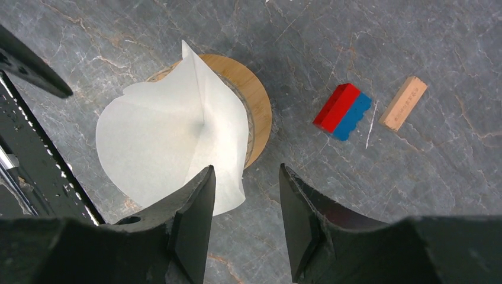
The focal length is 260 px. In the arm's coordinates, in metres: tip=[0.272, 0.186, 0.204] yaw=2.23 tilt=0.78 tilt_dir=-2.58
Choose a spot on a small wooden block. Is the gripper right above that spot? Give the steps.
Small wooden block: pixel (412, 90)
Going straight down, the gripper lands at: (234, 139)
Gap right in the image: about 0.237 m
Gap up in the image: about 0.066 m
Image right, in the arm's axes = (cos(yaw), sin(yaw)) = (cos(2.23), sin(2.23)) = (-0.612, 0.790)
Image up, in the arm's axes = (-sin(yaw), cos(yaw)) = (-0.790, -0.612)
Move = gap right * image right + gap up * image up = 0.237 * (-0.612, 0.790) + 0.066 * (-0.790, -0.612) = (-0.197, 0.147) m
Goal = tip + move = (0.272, 0.186) + (-0.197, 0.147) = (0.075, 0.333) m
Length of the move = sqrt((-0.197)^2 + 0.147^2) = 0.246 m
Lined up (within 0.02 m)? 0.246 >= 0.02, so no
